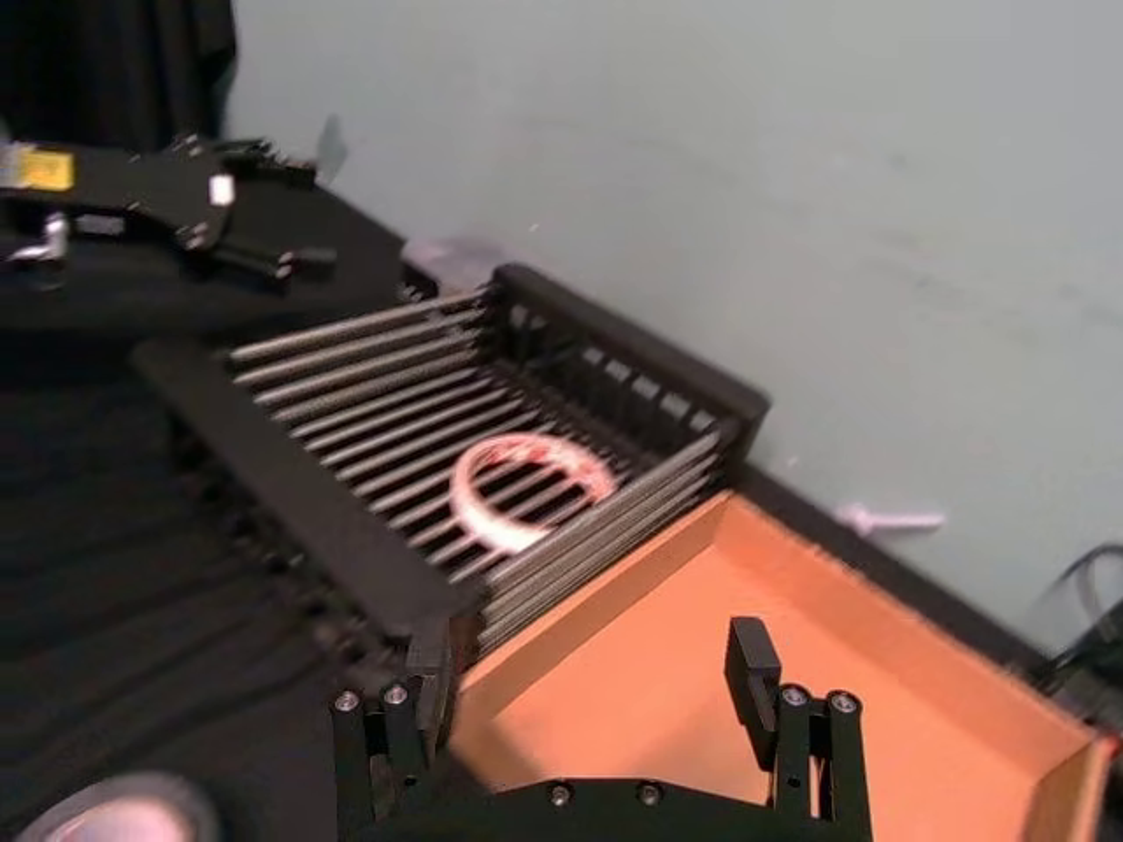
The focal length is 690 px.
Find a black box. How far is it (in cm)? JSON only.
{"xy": [264, 456], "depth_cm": 27.7}
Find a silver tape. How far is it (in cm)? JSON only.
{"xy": [123, 811], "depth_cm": 22.1}
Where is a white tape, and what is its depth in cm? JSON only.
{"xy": [471, 495], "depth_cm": 37.4}
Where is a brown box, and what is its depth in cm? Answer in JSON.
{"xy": [669, 686], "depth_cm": 32.7}
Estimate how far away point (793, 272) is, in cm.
45.6
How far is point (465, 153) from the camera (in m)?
0.656
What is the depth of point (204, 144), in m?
0.387
